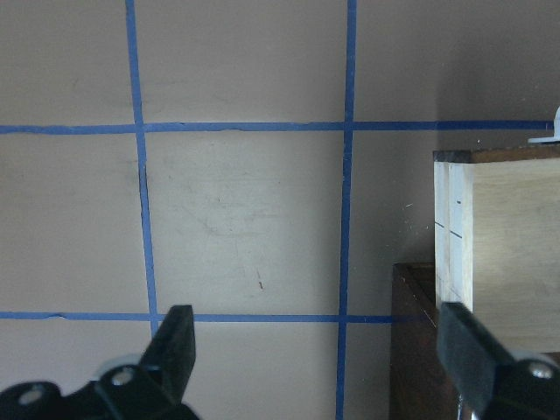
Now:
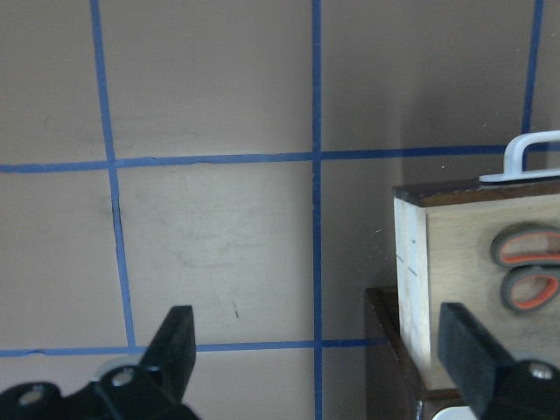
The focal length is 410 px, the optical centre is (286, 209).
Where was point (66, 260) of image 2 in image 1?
[91, 225]
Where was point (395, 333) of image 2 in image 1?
[429, 304]
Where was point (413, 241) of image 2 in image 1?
[458, 202]
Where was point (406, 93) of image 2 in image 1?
[444, 62]
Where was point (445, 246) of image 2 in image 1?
[486, 213]
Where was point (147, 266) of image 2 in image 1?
[172, 234]
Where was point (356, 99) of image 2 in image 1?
[392, 67]
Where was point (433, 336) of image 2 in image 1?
[473, 303]
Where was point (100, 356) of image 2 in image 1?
[121, 324]
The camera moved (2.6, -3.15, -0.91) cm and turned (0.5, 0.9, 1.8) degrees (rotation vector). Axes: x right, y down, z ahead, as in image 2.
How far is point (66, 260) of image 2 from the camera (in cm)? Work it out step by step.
Same point in image 1: (91, 225)
Lens distortion: small
Corrected for the turn = (91, 225) rotated by (-0.5, -0.9, -1.8) degrees = (84, 235)
Shift in y = 235 - 260 = -25 px
Pixels from centre = 235 - 209 = 26 px
Depth = (focal length * move down - pixels from centre * move ahead) / shift = (410 * (-3.15) - 26 * (-0.91)) / (-25) = (-1291.5 - (-23.66)) / (-25) = -1267.84 / (-25) = 50.7 cm
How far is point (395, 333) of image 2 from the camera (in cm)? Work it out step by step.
Same point in image 1: (429, 304)
Lens distortion: small
Corrected for the turn = (429, 304) rotated by (-0.5, -0.9, -1.8) degrees = (425, 303)
Shift in x = 425 - 395 = 30 px
Pixels from centre = 425 - 286 = 139 px
Depth = (focal length * move right - pixels from centre * move ahead) / shift = (410 * 2.6 - 139 * (-0.91)) / 30 = (1066 - (-126.49)) / 30 = 1192.49 / 30 = 39.7 cm
